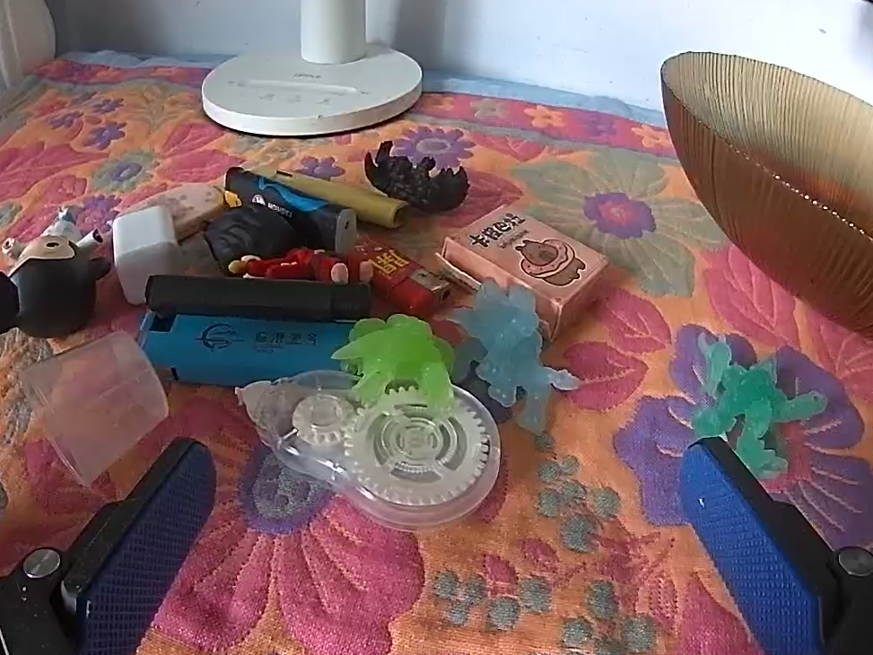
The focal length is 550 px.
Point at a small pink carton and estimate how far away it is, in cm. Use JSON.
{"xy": [509, 248], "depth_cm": 21.5}
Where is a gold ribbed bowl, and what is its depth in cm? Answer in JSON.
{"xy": [758, 135], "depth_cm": 33.5}
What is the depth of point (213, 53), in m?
0.47
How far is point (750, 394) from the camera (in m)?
0.17
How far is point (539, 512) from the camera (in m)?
0.15
